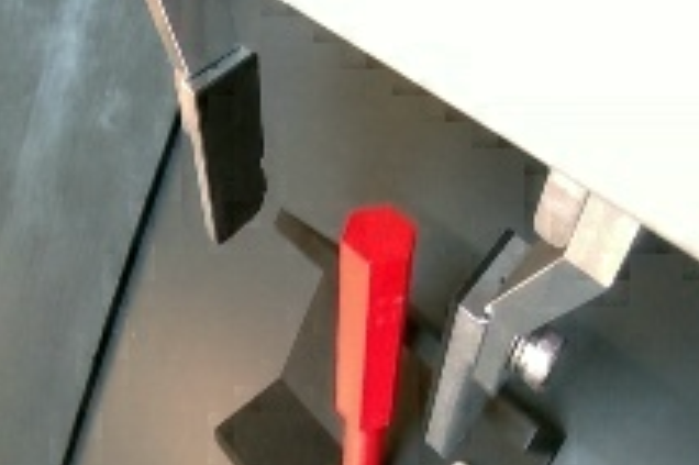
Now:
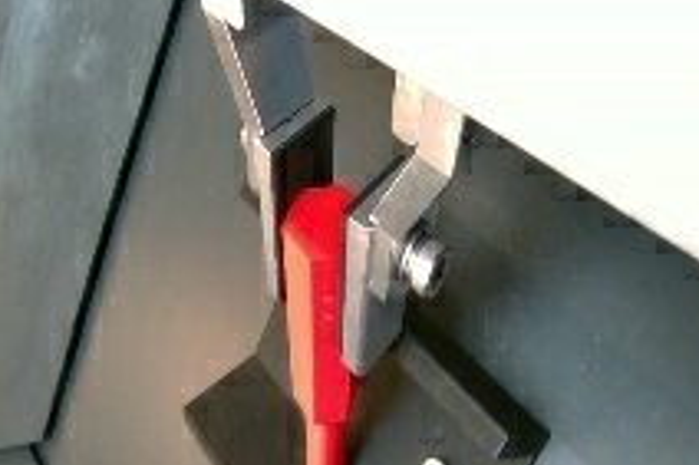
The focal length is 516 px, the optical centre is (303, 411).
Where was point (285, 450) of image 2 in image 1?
[314, 464]
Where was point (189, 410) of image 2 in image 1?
[219, 431]
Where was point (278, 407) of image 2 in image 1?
[305, 425]
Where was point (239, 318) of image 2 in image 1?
[262, 345]
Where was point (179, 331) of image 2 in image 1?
[202, 361]
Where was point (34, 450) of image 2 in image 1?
out of view
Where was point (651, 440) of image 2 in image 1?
[658, 434]
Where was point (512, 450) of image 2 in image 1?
[538, 444]
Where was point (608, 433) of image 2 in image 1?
[619, 431]
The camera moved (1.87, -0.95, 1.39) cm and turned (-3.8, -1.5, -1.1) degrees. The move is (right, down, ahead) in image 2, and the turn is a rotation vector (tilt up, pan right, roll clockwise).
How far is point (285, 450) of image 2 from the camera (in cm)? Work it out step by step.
In image 1: (314, 464)
Lens distortion: small, but non-square pixels can throw off triangulation
Depth by eye ≈ 21.9 cm
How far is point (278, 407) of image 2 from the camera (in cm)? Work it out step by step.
In image 1: (305, 425)
Lens distortion: small
With the camera's turn undone = (305, 425) rotated by (3.8, 1.5, 1.1) degrees = (319, 391)
Parallax in x = 319 - 278 = 41 px
Pixels from centre = 319 - 303 = 16 px
Depth = (focal length · move right - pixels from centre · move ahead) / parallax = (516 · 1.87 - 16 · 1.39) / 41 = (964.92 - 22.24) / 41 = 942.68 / 41 = 23.0 cm
